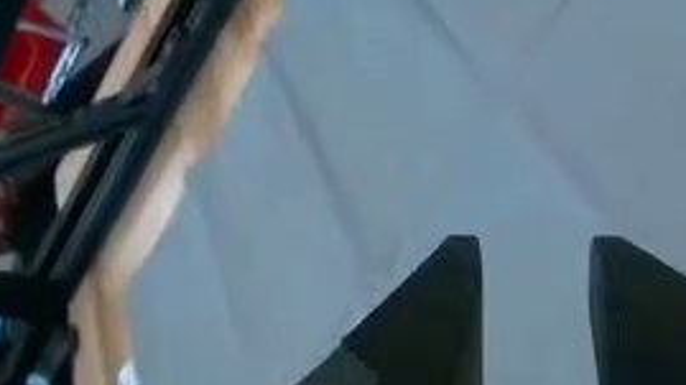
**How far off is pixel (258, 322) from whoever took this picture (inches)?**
20.0 in.

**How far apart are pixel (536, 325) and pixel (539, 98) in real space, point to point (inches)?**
3.8 in.

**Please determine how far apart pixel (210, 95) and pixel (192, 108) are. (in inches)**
1.1 in.

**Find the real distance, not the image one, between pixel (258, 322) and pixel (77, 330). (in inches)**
12.4 in.

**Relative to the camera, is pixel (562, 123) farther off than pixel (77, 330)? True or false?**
False.

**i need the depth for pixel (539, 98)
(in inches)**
13.8 in.

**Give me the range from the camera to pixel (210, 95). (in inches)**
25.2 in.

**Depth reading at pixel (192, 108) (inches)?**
26.1 in.

